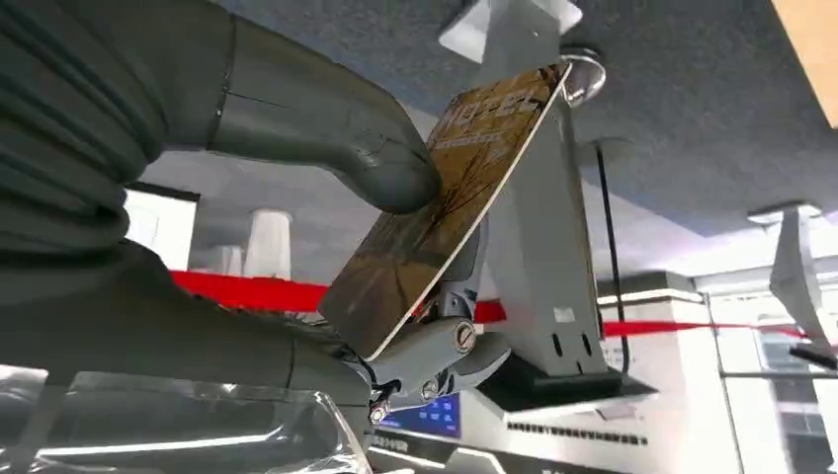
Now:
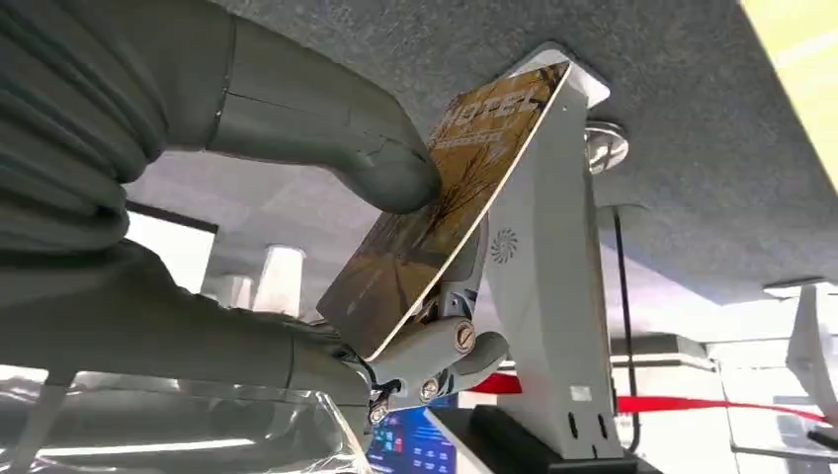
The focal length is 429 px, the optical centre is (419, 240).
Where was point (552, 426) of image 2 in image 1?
[537, 346]
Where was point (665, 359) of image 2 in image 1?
[655, 296]
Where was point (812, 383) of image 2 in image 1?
[794, 304]
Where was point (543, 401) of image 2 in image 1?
[527, 325]
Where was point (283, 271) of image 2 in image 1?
[269, 235]
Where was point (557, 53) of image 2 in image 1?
out of view
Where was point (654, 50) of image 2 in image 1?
out of view
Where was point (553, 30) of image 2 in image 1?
out of view
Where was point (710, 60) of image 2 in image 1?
out of view
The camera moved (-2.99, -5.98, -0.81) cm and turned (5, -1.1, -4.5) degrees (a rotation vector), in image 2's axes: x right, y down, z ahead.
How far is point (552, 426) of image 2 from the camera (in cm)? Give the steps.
Match in image 1: (537, 346)
Lens distortion: small
Corrected for the turn = (537, 346) rotated by (-5, 1.1, 4.5) degrees = (539, 397)
Disparity in y = 397 - 426 = -29 px
Pixels from centre = 397 - 240 = 157 px
Depth = (focal length × move down - pixels from centre × move ahead) / disparity = (429 × (-5.98) - 157 × (-0.81)) / (-29) = (-2565.42 - (-127.17)) / (-29) = -2438.25 / (-29) = 84.1 cm
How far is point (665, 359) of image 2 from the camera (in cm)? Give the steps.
Match in image 1: (655, 296)
Lens distortion: small
Corrected for the turn = (655, 296) rotated by (-5, 1.1, 4.5) degrees = (663, 355)
Disparity in y = 355 - 359 = -4 px, too small to triangulate
Depth by eye ≈ 469.2 cm
